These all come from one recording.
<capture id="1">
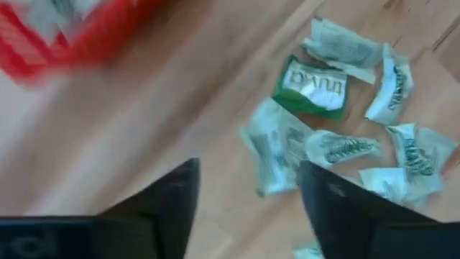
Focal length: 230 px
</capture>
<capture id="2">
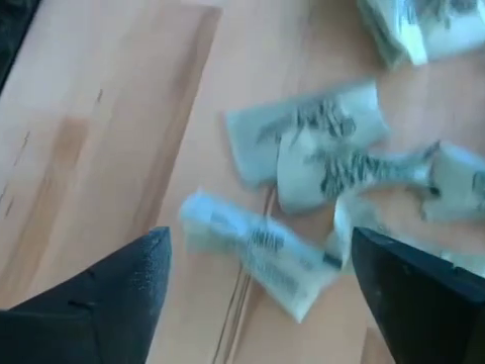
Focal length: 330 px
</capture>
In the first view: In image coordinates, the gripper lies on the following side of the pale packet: left.
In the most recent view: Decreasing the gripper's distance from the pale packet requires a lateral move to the right.
